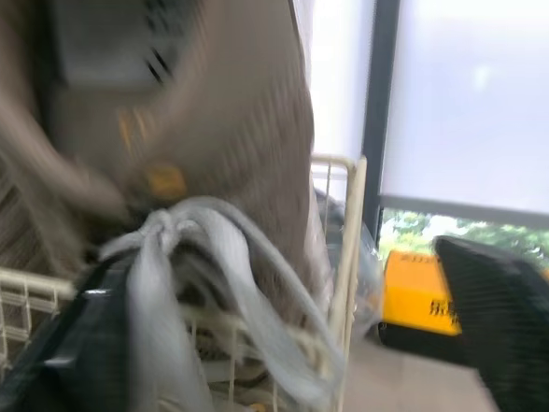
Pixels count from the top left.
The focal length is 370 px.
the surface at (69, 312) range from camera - 6.6 cm
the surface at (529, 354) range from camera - 6.7 cm
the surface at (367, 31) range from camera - 73.8 cm
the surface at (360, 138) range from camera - 77.3 cm
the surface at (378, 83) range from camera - 74.3 cm
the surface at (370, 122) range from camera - 76.2 cm
